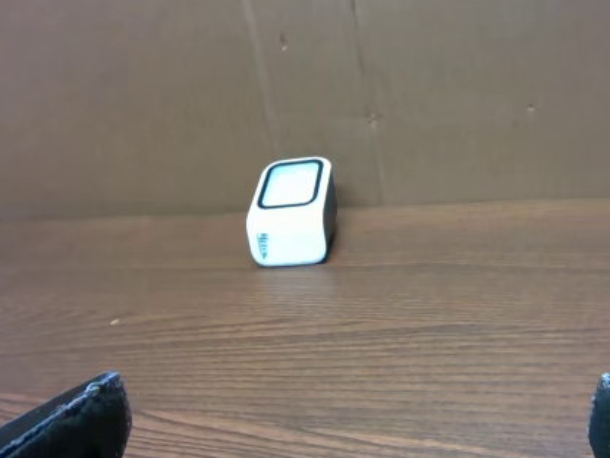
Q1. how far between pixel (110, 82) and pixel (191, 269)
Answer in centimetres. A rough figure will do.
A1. 34

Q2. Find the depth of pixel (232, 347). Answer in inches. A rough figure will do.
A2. 17

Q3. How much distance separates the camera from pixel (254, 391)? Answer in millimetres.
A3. 380

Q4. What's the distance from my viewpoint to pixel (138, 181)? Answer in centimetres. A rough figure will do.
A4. 81

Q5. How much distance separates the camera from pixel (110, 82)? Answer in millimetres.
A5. 740

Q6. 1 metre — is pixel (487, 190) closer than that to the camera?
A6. yes

